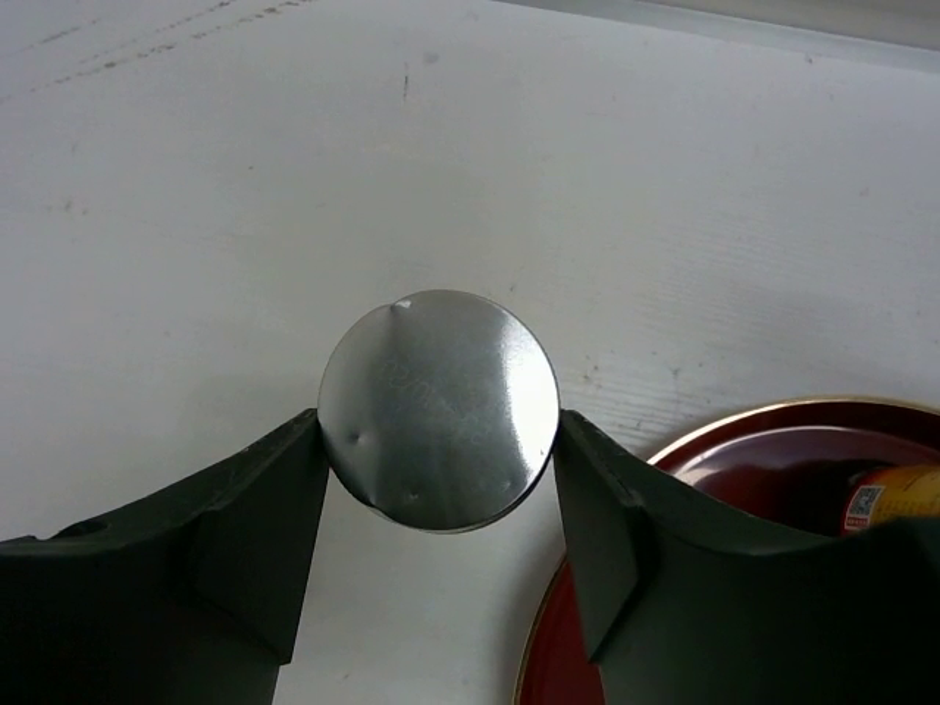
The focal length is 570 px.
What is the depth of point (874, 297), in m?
0.29
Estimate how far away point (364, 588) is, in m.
0.27
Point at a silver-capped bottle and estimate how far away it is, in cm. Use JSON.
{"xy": [438, 404], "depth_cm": 13.3}
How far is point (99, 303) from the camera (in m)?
0.30
